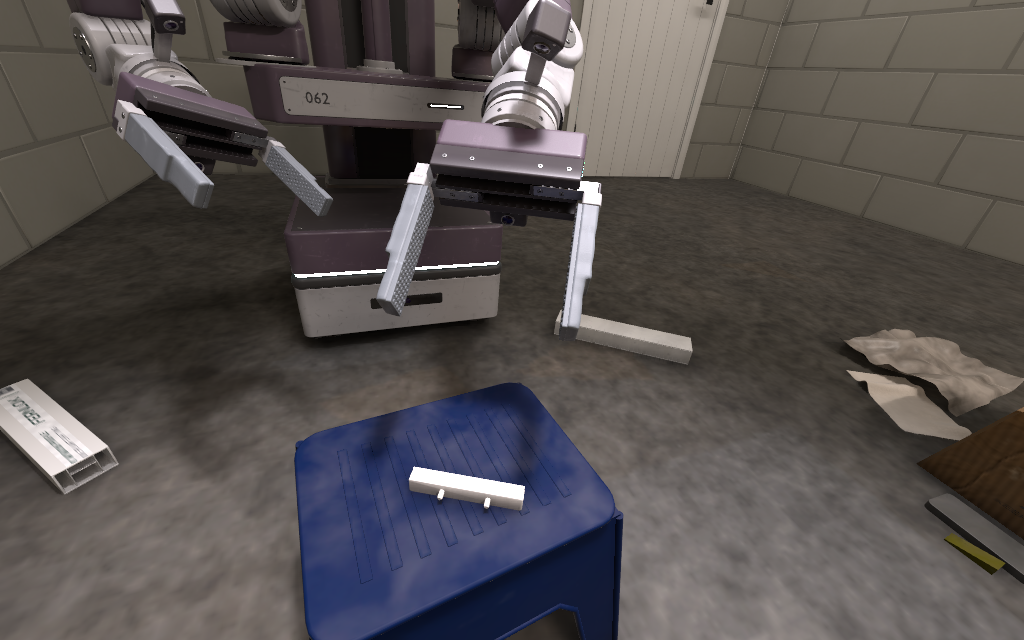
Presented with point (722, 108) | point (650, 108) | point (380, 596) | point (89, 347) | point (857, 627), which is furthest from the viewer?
point (722, 108)

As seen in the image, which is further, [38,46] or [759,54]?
[759,54]

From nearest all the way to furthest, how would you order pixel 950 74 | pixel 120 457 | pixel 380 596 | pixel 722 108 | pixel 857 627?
pixel 380 596 < pixel 857 627 < pixel 120 457 < pixel 950 74 < pixel 722 108

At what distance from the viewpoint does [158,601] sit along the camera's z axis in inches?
16.56

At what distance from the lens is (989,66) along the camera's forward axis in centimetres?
168.8

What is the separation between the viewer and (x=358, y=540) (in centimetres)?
29.1

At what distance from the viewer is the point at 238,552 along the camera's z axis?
46.8cm

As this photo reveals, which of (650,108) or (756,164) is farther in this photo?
(756,164)

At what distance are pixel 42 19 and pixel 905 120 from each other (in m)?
3.379

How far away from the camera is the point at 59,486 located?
1.647 ft

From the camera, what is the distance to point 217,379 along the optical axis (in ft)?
2.334

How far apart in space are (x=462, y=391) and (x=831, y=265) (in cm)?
150.4

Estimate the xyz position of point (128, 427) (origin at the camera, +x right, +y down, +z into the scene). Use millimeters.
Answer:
(-572, 160, 607)

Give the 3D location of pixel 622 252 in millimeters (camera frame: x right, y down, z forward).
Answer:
(388, -237, 1429)

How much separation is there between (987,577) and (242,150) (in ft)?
3.423

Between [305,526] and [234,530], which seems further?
[234,530]

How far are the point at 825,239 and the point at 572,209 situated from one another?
1.984 metres

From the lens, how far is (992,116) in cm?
169.5

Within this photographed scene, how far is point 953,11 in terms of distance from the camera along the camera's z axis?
5.805ft

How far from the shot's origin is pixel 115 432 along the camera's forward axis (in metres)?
0.598

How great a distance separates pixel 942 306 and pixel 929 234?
1.007 meters

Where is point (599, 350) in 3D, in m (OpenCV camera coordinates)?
(0.191, 0.066, 0.887)

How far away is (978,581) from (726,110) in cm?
282.2
